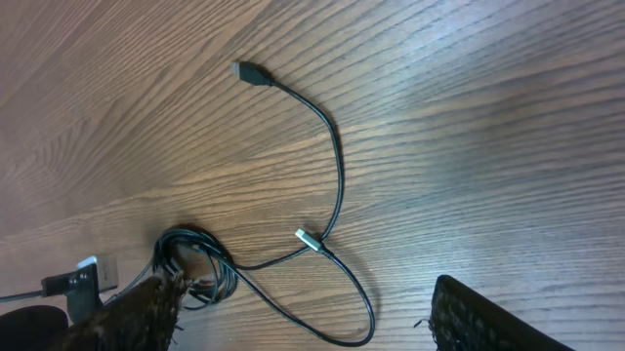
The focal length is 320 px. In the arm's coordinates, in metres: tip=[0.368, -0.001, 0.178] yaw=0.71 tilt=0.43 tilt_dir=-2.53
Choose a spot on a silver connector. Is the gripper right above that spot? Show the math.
Silver connector: at (311, 242)
Going straight down, the gripper lands at: (407, 138)
Error right in the image ≈ -0.080 m
Error up in the image ≈ -0.117 m
Image right, in the arm's axes = (cos(yaw), sin(yaw)) = (cos(0.71), sin(0.71)) = (0.758, 0.652)
Image up, in the arm's axes = (-sin(yaw), cos(yaw)) = (-0.652, 0.758)
Move = error right * image right + error up * image up = -0.080 * (0.758, 0.652) + (-0.117) * (-0.652, 0.758) = (0.016, -0.141) m
New position = tip + move = (0.368, -0.001) + (0.016, -0.141) = (0.384, -0.142) m
Distance to move = sqrt(0.016^2 + (-0.141)^2) = 0.142 m
Lined up (within 0.02 m)? 0.142 >= 0.02, so no
